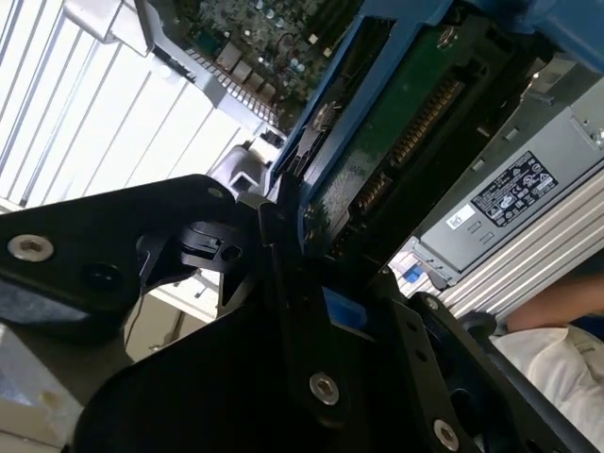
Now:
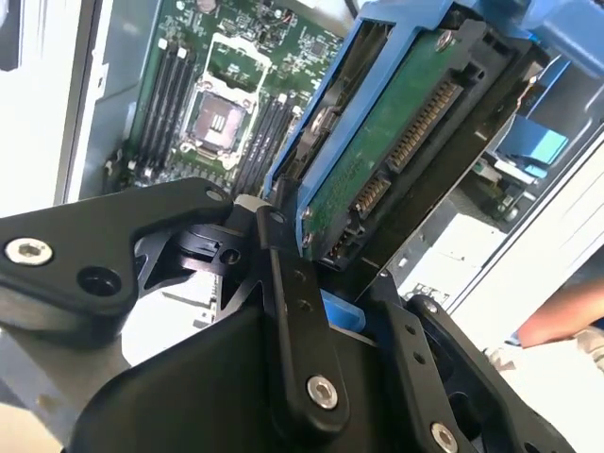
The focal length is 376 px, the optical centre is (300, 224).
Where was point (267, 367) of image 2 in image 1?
on the gripper
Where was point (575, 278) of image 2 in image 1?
[575, 271]
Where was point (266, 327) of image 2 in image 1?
on the gripper
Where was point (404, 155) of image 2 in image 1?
moved
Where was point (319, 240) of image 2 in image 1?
moved
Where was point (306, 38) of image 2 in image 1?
out of view
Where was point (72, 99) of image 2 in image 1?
out of view
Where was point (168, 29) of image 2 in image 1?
out of view
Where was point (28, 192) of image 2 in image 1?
out of view
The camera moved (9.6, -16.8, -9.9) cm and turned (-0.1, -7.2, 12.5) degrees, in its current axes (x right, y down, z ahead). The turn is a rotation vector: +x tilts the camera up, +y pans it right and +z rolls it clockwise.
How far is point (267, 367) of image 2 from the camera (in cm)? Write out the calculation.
Same point in image 1: it moves with the camera, so can't triangulate
Estimated depth ≈ 7.4 cm
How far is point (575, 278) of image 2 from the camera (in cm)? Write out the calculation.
Same point in image 1: (575, 271)
Lens distortion: small
Without the rotation = (575, 271) rotated by (0.1, 7.2, -12.5) degrees = (659, 203)
Shift in x = 659 - 575 = 84 px
Pixels from centre = 659 - 300 = 359 px
Depth = (focal length * move right - pixels from centre * move ahead) / shift = (376 * 9.6 - 359 * (-9.9)) / 84 = (3609.6 - (-3554.1)) / 84 = 7163.7 / 84 = 85.3 cm
